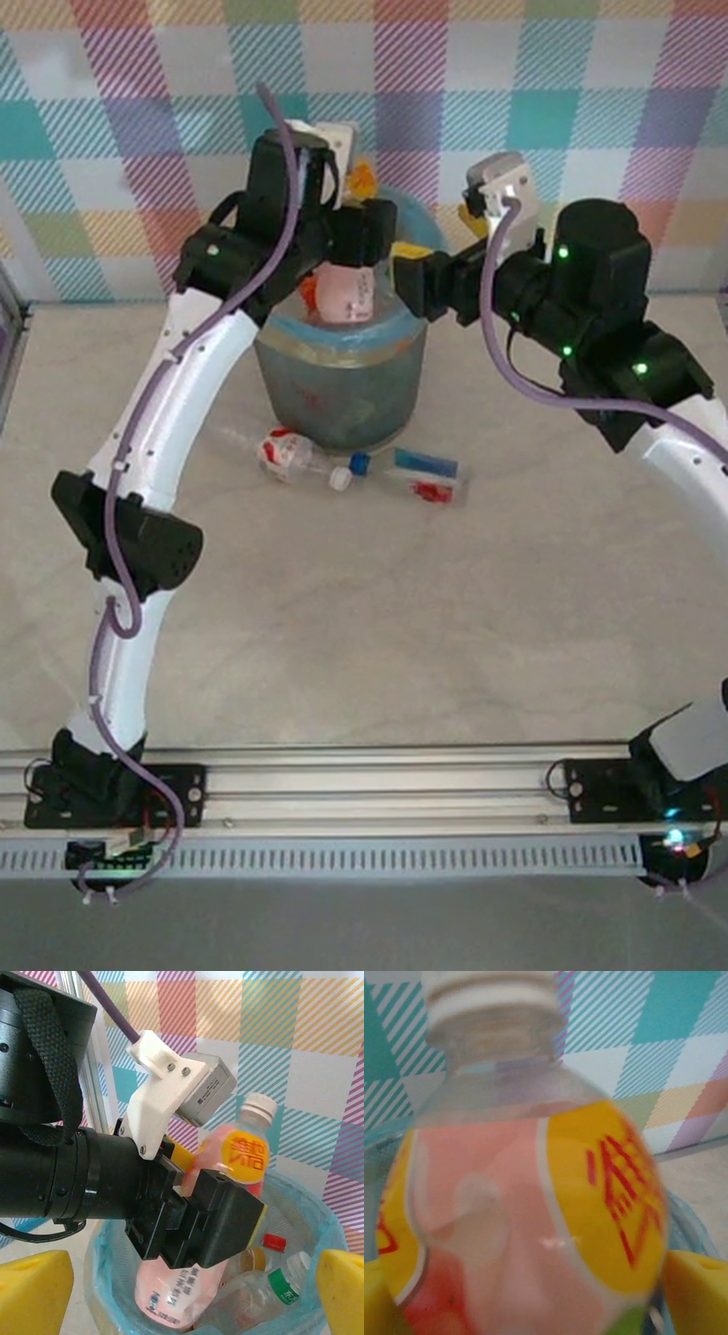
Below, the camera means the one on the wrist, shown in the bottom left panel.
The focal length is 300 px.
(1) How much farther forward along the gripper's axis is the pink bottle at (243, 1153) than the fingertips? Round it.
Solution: 13 centimetres in the pointing direction.
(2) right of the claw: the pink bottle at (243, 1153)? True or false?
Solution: True.
